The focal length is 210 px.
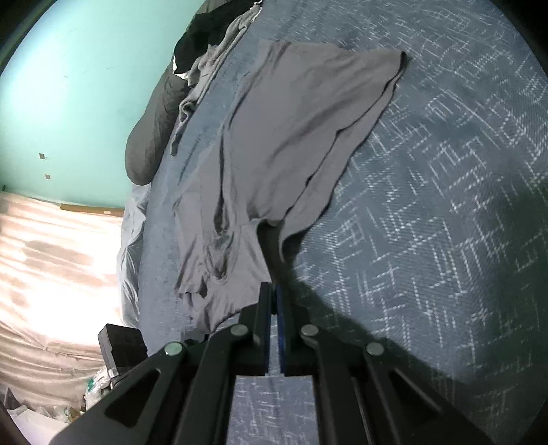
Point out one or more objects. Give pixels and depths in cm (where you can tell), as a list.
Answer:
- floor clutter [92, 386]
- grey garment [291, 136]: 15.2 cm

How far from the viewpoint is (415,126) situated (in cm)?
7.4

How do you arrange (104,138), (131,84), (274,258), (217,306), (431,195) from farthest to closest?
(104,138) → (131,84) → (217,306) → (274,258) → (431,195)

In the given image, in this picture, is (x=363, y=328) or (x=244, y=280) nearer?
(x=363, y=328)

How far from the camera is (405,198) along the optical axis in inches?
3.03

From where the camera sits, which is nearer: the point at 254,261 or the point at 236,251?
the point at 254,261

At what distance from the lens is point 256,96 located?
0.21 m

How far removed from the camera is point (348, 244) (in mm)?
100

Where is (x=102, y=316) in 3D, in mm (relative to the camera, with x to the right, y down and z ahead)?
(-1461, 697, 1266)

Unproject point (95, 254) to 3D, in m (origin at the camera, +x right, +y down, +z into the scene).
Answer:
(-1.674, 0.182, 1.471)

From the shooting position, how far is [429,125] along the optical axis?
0.07 metres

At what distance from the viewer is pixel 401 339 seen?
66 mm

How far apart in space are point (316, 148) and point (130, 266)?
1249 millimetres

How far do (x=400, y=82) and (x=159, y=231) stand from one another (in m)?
0.67

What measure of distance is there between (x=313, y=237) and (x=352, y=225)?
1.10 inches

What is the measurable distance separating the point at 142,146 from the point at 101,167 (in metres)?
0.79

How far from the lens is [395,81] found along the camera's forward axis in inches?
3.24

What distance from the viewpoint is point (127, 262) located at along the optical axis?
3.315 feet
